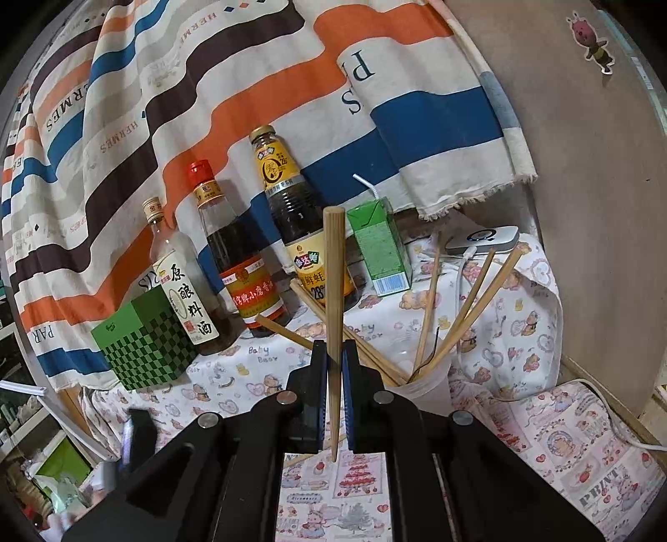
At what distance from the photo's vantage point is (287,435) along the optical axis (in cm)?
6.7

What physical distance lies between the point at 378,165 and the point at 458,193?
0.425 ft

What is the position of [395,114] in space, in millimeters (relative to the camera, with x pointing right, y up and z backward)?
(57, 153, -194)

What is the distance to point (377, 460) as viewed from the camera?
235 millimetres

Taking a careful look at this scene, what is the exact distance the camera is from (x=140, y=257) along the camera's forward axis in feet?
1.253

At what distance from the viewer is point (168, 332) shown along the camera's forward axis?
0.325 meters

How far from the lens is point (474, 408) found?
22.7cm

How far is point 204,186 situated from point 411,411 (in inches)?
13.25

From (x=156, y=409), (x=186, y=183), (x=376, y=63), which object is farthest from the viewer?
(x=156, y=409)

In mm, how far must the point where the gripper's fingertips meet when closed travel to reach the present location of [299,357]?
190

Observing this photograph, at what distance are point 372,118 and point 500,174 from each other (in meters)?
0.149

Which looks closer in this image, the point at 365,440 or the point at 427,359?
the point at 365,440

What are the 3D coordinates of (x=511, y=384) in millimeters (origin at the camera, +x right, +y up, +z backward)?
(245, -143, -271)

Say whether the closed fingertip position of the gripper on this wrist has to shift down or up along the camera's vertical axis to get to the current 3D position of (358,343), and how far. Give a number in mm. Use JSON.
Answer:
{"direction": "down", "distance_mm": 32}

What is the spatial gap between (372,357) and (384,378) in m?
0.029

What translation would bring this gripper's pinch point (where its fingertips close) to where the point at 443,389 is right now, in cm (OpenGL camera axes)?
(10.4, -6.8, -8.6)

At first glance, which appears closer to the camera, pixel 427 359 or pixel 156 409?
pixel 427 359

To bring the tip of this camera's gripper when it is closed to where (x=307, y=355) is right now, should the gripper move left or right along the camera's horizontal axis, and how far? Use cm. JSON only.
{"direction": "left", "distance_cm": 3.4}

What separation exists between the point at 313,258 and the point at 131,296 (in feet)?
1.361

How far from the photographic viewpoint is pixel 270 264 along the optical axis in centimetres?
38.6

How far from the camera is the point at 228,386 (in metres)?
0.328

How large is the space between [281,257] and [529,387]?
0.435 meters

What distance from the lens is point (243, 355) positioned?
31.1 cm

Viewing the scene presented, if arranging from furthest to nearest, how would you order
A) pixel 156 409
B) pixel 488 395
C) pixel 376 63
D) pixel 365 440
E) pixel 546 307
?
pixel 156 409
pixel 546 307
pixel 488 395
pixel 376 63
pixel 365 440

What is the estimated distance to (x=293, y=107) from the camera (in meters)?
0.272

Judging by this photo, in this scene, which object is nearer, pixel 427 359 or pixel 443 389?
pixel 443 389

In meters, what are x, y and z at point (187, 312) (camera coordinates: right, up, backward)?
(-0.215, -0.046, -0.329)
